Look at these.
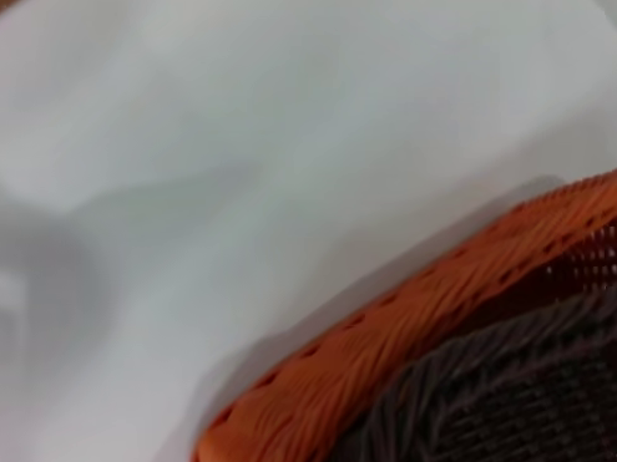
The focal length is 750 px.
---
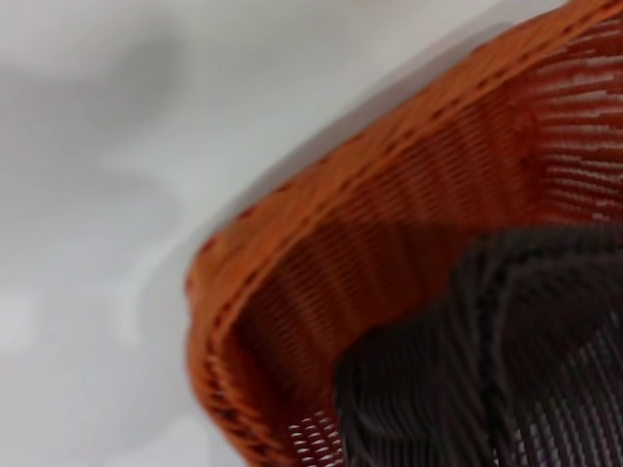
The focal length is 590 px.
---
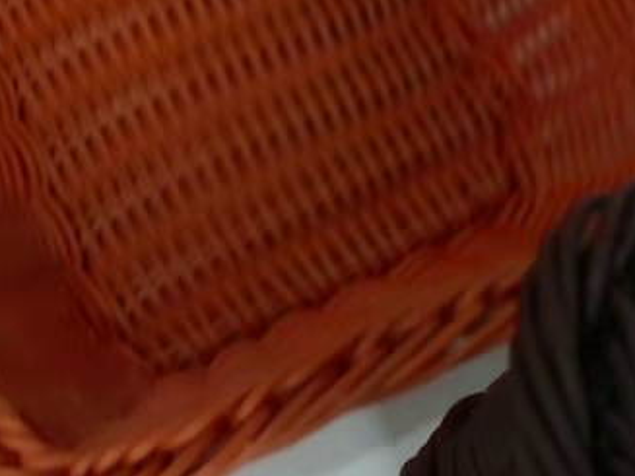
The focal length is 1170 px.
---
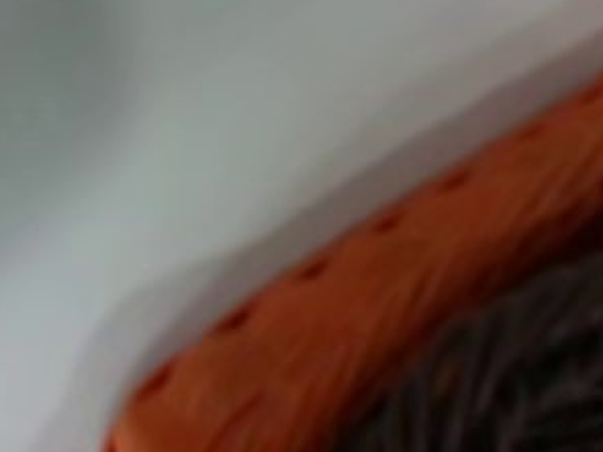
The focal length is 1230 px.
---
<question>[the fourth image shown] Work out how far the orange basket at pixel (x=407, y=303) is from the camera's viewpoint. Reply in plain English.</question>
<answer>Along the camera's viewing axis, the orange basket at pixel (x=407, y=303) is 261 millimeters out.</answer>
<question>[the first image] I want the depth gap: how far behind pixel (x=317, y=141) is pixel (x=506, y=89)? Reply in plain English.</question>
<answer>Relative to pixel (x=317, y=141), pixel (x=506, y=89) is further back by 65 millimeters.</answer>
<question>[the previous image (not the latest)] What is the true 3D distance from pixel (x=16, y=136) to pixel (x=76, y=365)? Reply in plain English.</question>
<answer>Taking depth into account, pixel (x=16, y=136) and pixel (x=76, y=365) are 68 millimeters apart.</answer>
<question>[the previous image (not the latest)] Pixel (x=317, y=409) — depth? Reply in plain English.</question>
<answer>Seen from the camera, pixel (x=317, y=409) lies at a depth of 228 millimeters.</answer>
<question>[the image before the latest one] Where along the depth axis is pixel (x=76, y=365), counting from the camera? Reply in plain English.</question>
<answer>The camera sees pixel (x=76, y=365) at a depth of 285 millimeters.</answer>
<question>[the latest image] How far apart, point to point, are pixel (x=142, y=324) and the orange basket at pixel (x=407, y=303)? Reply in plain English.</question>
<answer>From pixel (x=142, y=324) to the orange basket at pixel (x=407, y=303) it is 69 millimeters.</answer>
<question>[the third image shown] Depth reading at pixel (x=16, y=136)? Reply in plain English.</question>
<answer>From the lens, pixel (x=16, y=136) is about 314 millimeters away.</answer>
